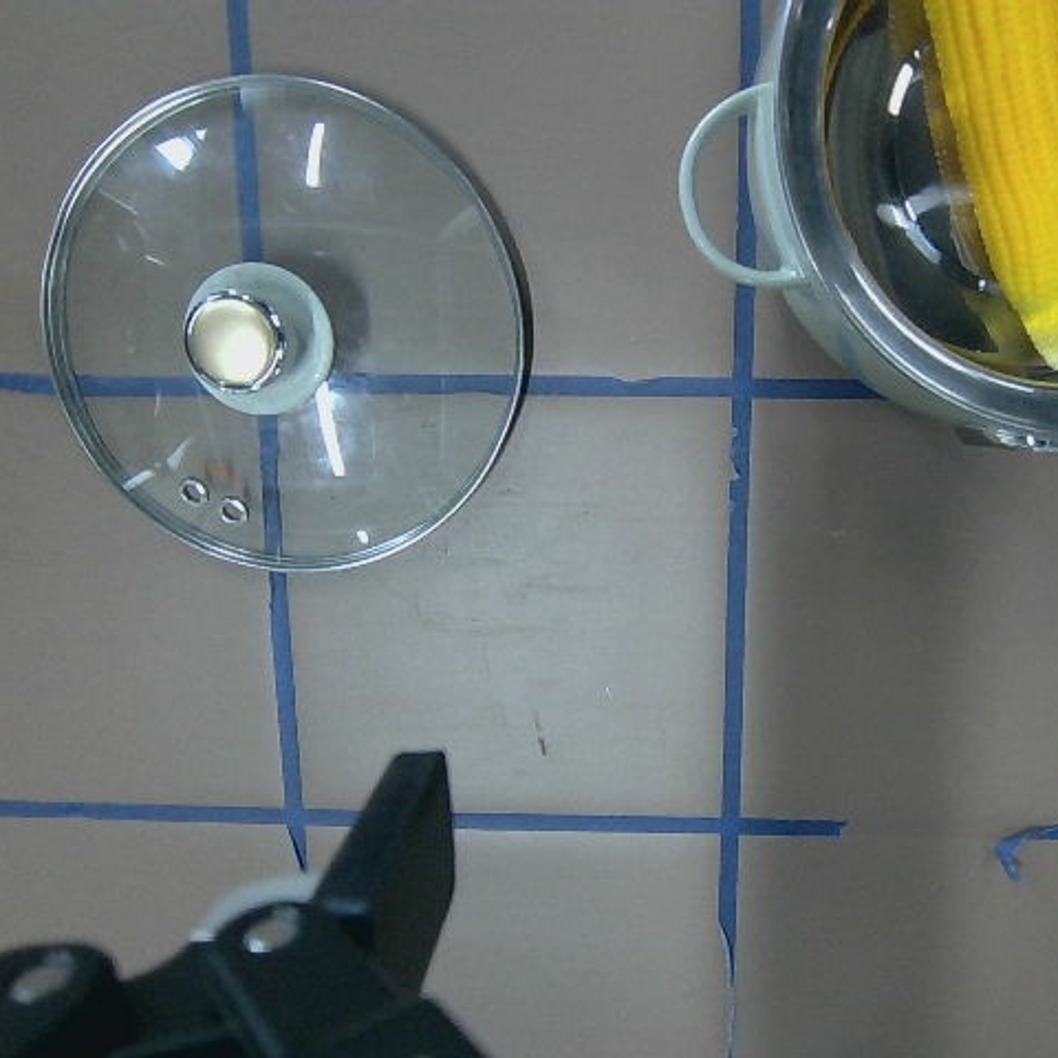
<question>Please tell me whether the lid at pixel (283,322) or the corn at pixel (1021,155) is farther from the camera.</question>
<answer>lid</answer>
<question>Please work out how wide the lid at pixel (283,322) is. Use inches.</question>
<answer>9.4</answer>
